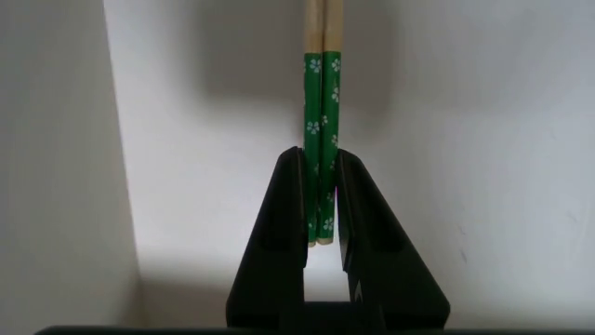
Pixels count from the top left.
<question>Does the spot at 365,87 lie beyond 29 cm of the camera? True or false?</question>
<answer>false</answer>
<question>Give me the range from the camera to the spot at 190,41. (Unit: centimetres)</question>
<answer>roughly 14 cm</answer>
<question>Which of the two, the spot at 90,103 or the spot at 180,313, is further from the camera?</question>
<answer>the spot at 180,313</answer>
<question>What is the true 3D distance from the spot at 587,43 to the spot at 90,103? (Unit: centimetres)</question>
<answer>roughly 22 cm</answer>
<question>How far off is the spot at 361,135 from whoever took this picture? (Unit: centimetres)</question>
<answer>roughly 15 cm</answer>
